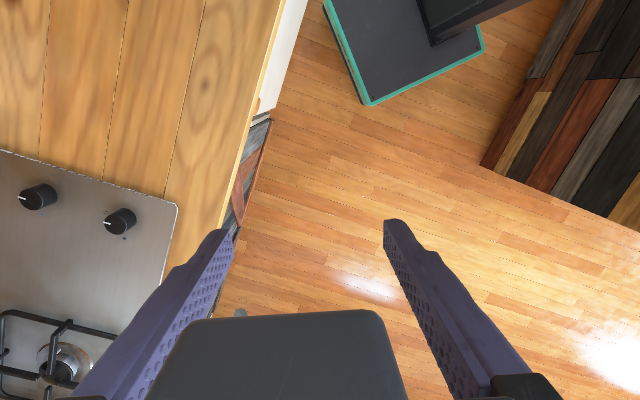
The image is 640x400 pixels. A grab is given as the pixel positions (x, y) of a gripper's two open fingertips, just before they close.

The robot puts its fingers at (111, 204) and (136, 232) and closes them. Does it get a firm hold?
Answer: Yes

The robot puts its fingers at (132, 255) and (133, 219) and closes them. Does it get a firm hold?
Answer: No

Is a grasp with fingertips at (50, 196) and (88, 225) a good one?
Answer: No

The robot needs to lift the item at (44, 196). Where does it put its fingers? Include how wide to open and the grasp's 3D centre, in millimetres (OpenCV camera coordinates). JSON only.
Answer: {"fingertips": [[31, 177], [54, 211]], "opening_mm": 57, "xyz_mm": [-421, -8, 470]}

